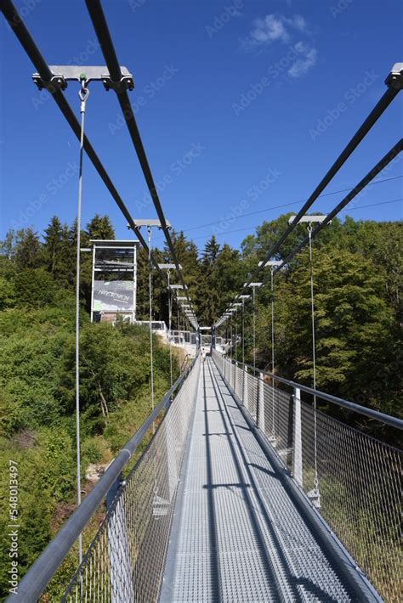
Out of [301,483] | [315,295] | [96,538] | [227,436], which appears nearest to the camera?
[96,538]

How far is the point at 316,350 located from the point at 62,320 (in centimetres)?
1712

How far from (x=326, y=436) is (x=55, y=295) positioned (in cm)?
3158

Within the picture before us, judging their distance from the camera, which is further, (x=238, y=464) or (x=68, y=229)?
(x=68, y=229)

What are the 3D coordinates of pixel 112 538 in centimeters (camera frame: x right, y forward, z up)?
(-23, 121, -61)

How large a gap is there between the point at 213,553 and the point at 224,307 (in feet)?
138

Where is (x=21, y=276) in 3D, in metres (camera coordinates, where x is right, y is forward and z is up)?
(-12.59, 32.81, 1.76)

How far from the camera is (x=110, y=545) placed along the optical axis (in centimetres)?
118

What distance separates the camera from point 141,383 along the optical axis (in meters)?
19.6

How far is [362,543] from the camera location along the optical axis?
2064 mm

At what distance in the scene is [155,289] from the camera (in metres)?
38.8

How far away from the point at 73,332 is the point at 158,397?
28.3ft

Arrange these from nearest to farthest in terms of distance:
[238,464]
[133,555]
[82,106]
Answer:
[133,555] → [82,106] → [238,464]

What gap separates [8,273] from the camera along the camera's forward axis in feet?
119

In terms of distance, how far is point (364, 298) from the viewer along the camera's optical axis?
1503 cm

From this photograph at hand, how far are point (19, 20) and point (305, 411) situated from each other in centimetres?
269

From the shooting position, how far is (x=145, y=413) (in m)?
16.0

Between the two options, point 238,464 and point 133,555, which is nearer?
point 133,555

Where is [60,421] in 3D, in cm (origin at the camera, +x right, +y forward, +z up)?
(-536, 1786, -458)

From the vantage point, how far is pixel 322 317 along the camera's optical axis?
15.5 meters

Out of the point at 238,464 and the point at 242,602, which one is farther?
the point at 238,464

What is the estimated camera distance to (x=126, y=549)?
1.38 meters

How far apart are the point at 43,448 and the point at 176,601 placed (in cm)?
1359
